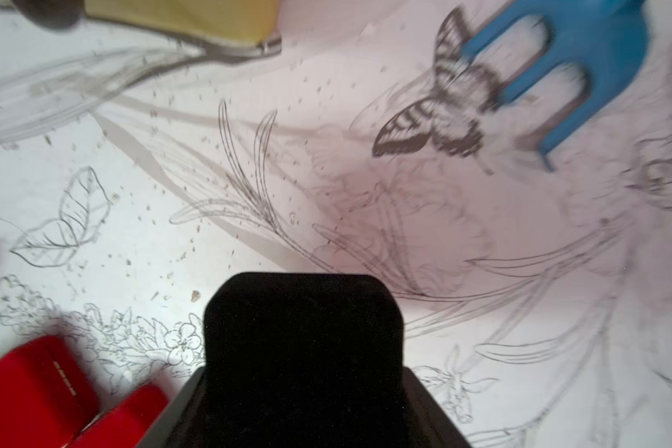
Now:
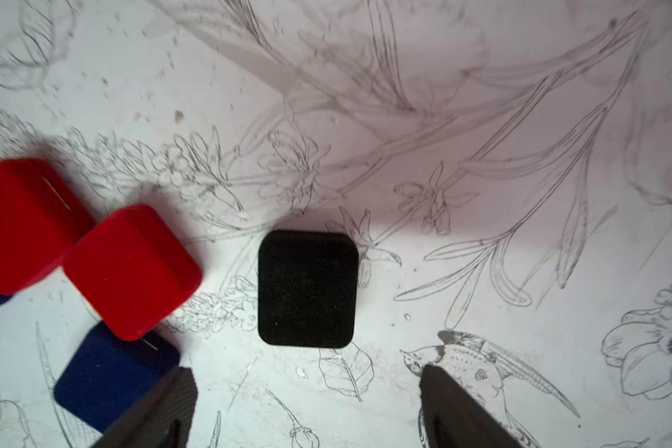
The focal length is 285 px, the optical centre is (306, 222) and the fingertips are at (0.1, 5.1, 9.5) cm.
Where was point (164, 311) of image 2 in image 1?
out of view
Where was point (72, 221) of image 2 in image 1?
[75, 408]
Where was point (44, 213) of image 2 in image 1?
[47, 407]
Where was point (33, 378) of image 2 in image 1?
out of view
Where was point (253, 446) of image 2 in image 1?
out of view
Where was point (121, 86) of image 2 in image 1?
[143, 267]
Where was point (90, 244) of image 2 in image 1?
[88, 444]
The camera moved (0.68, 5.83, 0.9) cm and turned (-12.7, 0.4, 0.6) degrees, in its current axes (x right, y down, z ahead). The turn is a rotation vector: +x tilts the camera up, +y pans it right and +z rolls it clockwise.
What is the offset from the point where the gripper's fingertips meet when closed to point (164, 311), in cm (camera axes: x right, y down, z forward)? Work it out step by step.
Match in image 1: out of view, so can't triangulate
Depth by eye ≈ 15.7 cm
Right of the camera ≈ -7.8 cm
Down from the camera ≈ 4.6 cm
From the fingertips = (right, down, depth) − fingertips = (-7.8, 4.6, 15.7) − (0.1, 5.1, 9.5) = (-7.9, -0.5, 6.2) cm
Is that point where the fingertips would close? no
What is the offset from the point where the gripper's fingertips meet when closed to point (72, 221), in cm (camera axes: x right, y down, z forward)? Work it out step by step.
Match in image 1: (75, 408)
Lens distortion: small, but non-square pixels can throw off triangulation
Depth by eye ≈ 15.8 cm
Right of the camera = (x − centre x) × depth / focal length = (72 − 306) × 15.8 / 285 = -13.0 cm
Down from the camera = (y − centre y) × depth / focal length = (221 − 222) × 15.8 / 285 = -0.1 cm
From the fingertips = (right, down, depth) − fingertips = (-13.0, -0.1, 15.8) − (0.1, 5.1, 9.5) = (-13.1, -5.2, 6.3) cm
Is that point where the fingertips would close? no
